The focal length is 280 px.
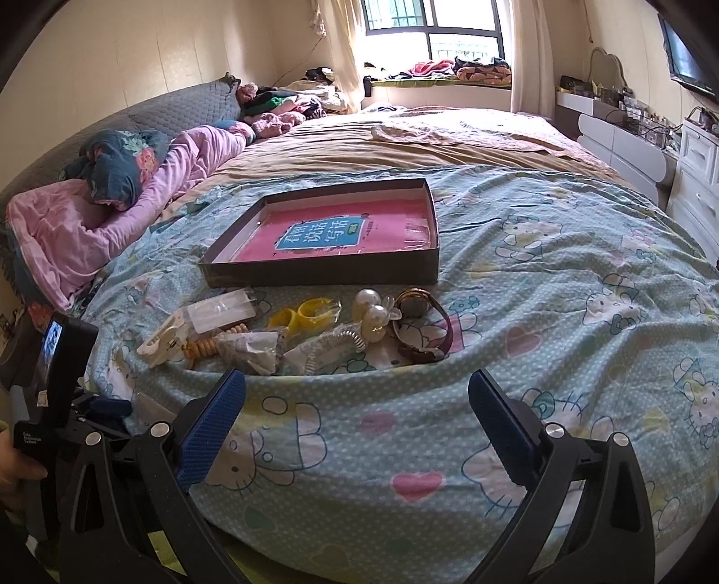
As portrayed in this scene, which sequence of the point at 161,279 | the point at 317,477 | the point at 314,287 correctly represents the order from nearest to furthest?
the point at 317,477, the point at 314,287, the point at 161,279

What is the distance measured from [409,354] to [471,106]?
2884 millimetres

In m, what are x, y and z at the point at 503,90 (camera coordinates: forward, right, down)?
(1.833, 1.428, -1.992)

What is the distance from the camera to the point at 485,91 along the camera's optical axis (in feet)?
6.32

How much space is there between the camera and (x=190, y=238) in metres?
0.51

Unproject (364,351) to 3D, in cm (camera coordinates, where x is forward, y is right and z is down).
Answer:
(23.5, 0.6, 4.9)

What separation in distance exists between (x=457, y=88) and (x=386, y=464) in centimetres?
300.7

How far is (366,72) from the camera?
217.3cm

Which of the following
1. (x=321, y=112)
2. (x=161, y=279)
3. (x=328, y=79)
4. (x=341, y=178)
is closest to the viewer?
(x=161, y=279)

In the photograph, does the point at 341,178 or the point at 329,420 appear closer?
the point at 329,420

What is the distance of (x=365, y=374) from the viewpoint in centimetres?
20.0

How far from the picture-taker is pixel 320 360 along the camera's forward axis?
0.22m

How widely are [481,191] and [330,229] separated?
0.27 meters

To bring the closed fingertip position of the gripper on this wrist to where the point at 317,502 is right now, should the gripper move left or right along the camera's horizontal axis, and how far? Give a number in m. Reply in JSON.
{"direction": "left", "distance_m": 0.028}

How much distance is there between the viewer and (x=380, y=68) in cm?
231.0

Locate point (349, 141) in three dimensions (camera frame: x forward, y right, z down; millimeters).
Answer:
(889, -28, -558)

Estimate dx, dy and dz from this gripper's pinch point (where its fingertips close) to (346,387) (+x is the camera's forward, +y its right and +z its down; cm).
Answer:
(6.8, -0.9, 3.2)

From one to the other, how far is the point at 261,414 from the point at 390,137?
0.86m

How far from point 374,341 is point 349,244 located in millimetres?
164

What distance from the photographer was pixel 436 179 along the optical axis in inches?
19.50

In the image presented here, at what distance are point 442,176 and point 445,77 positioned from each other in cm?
258.6

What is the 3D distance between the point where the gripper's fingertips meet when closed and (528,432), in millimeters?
83

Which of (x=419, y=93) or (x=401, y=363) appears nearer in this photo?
(x=401, y=363)

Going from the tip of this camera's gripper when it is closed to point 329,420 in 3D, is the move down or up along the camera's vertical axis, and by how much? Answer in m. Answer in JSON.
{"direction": "down", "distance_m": 0.055}

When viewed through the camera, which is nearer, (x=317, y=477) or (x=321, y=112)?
(x=317, y=477)

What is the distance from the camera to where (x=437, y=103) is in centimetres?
218.8

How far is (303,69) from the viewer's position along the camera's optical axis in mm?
2137
